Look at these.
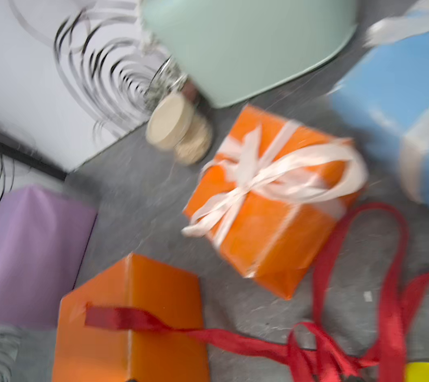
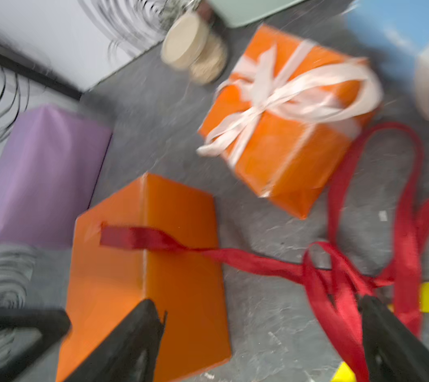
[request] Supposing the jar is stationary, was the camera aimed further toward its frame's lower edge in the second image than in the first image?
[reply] yes
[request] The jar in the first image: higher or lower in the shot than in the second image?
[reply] lower
